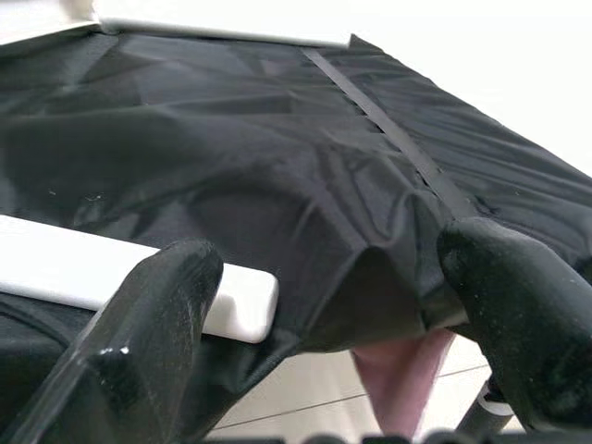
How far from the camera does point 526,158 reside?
0.258 m

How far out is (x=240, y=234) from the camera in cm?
15.5

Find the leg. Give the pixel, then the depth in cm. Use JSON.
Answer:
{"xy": [246, 304], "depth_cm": 12.4}

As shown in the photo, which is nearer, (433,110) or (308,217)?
(308,217)

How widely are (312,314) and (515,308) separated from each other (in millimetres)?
78

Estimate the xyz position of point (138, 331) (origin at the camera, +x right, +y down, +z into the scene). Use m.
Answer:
(-0.026, 0.019, 0.061)

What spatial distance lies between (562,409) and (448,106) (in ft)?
1.031

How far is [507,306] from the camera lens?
7.2cm

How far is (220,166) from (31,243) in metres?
0.082

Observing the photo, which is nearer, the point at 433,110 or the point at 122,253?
the point at 122,253

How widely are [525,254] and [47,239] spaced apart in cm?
13.5

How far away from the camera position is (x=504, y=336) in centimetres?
7.3

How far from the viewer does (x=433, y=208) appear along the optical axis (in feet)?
0.576

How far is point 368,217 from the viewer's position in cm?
16.0

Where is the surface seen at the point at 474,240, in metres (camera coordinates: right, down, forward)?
(0.041, 0.006, 0.086)

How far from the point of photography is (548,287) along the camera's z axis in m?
0.065

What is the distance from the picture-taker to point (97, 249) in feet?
0.392

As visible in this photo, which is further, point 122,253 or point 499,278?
point 122,253
